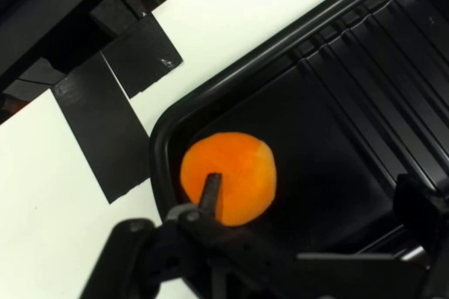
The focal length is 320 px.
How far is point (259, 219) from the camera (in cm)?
21.0
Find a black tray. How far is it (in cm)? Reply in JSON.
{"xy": [327, 142], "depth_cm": 20.8}
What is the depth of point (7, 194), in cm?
24.7
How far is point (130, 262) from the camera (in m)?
0.091
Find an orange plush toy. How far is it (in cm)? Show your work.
Location: (251, 168)
Opposite edges: (191, 146), (271, 203)
Apparent span = √((271 − 191)² + (203 − 146)²) = 98 px
Real span ≈ 5.7 cm
Depth = focal length × real span / apparent span = 320 × 5.7 / 98 = 18.6 cm
